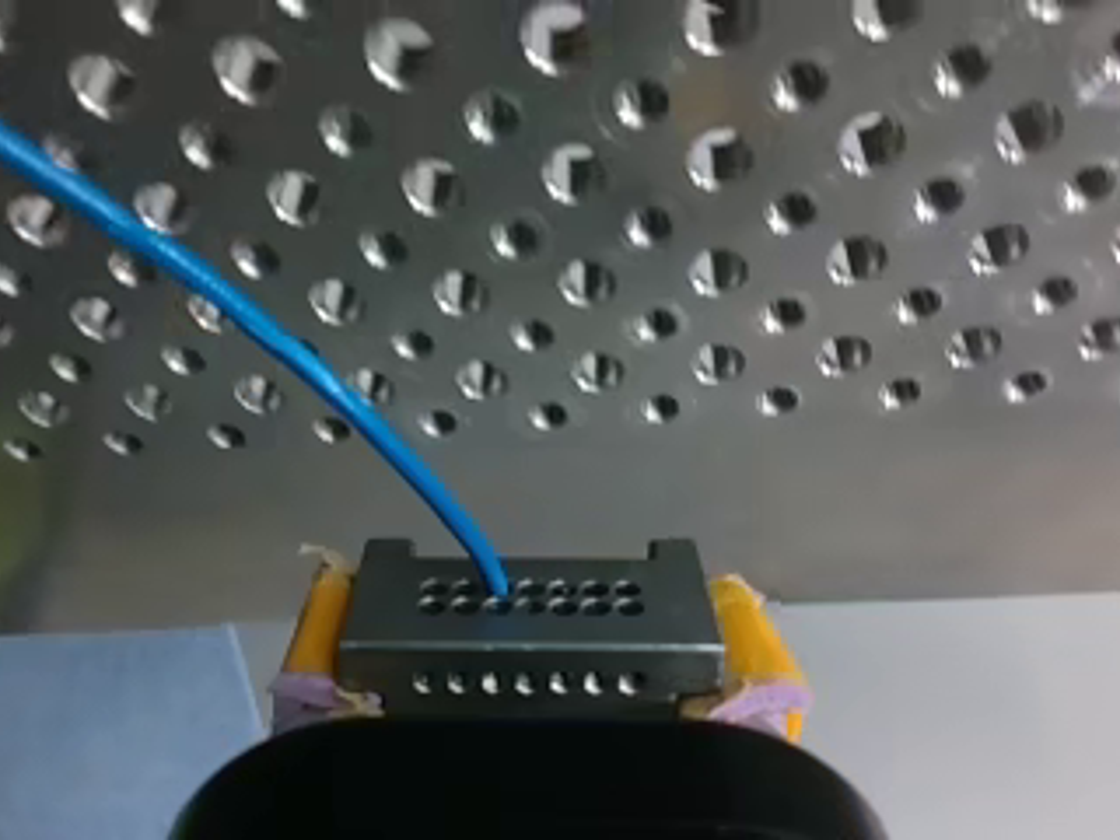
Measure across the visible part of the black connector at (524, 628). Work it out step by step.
Real size ≈ 4.0 cm
Edges: (341, 628), (719, 628)
Size in pixels = 719 − 341 = 378 px
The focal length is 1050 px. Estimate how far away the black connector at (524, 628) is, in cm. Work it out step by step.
Depth = focal length × real size ÷ size in pixels = 1050 × 4.0 ÷ 378 = 11.1 cm
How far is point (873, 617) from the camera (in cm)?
23.6
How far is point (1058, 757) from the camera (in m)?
0.286
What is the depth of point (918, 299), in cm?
16.3
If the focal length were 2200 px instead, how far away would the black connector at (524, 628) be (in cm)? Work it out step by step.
Depth = focal length × real size ÷ size in pixels = 2200 × 4.0 ÷ 378 = 23.3 cm
